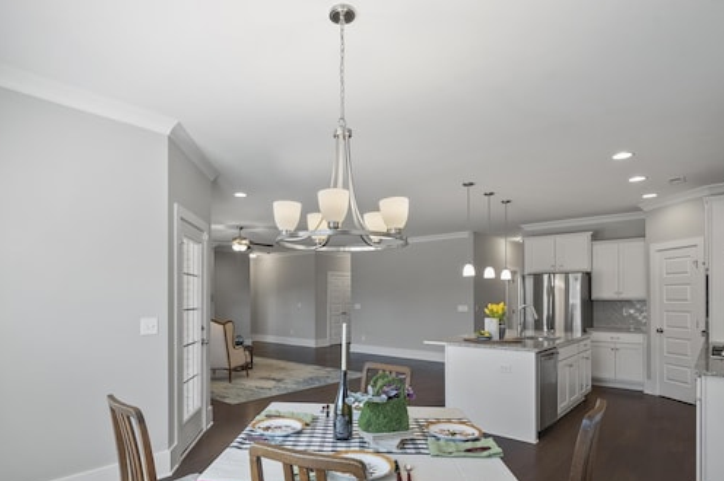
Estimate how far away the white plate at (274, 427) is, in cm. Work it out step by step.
Endpoints: (251, 426), (304, 426)
Actual size ≈ 24.1 cm
Size in the image = 304 − 251 = 53 px
Focal length ≈ 430 px
Distance from the camera = focal length × actual size / size in the image = 430 × 24.1 / 53 = 195.5 cm
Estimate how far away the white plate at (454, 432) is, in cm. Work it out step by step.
Endpoints: (427, 429), (482, 433)
Actual size ≈ 25.0 cm
Size in the image = √((482 − 427)² + (433 − 429)²) = 55 px
Distance from the camera = focal length × actual size / size in the image = 430 × 25.0 / 55 = 195.5 cm
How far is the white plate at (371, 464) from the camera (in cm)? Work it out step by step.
Endpoints: (337, 454), (394, 461)
Actual size ≈ 21.2 cm
Size in the image = √((394 − 337)² + (461 − 454)²) = 57 px
Distance from the camera = focal length × actual size / size in the image = 430 × 21.2 / 57 = 159.9 cm
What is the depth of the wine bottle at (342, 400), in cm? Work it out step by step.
Endpoints: (343, 369), (342, 441)
Actual size ≈ 31.0 cm
Size in the image = √((343 − 342)² + (441 − 369)²) = 72 px
Distance from the camera = focal length × actual size / size in the image = 430 × 31.0 / 72 = 185.1 cm
